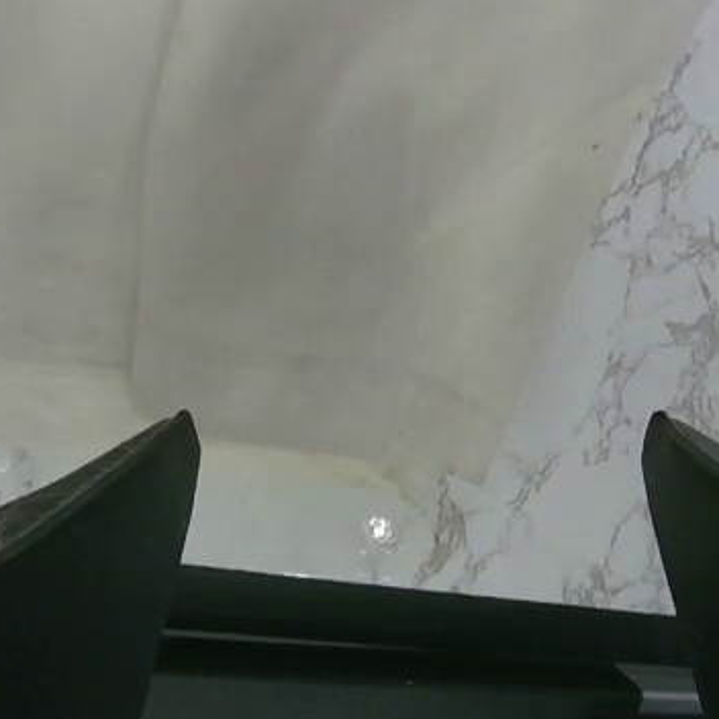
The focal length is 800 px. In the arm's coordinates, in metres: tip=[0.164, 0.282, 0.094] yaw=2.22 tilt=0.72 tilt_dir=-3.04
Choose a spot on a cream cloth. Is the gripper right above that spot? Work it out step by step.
Cream cloth: pixel (270, 115)
Where the gripper would land: (292, 327)
Error right in the image: about -0.004 m
Error up in the image: about 0.058 m
Image right, in the arm's axes = (cos(yaw), sin(yaw)) = (cos(2.22), sin(2.22)) = (-0.605, 0.797)
Image up, in the arm's axes = (-sin(yaw), cos(yaw)) = (-0.797, -0.605)
Move = error right * image right + error up * image up = -0.004 * (-0.605, 0.797) + 0.058 * (-0.797, -0.605) = (-0.044, -0.038) m
New position = tip + move = (0.164, 0.282) + (-0.044, -0.038) = (0.120, 0.244) m
Length of the move = sqrt((-0.044)^2 + (-0.038)^2) = 0.058 m
Lined up (within 0.02 m)? 0.058 >= 0.02, so no
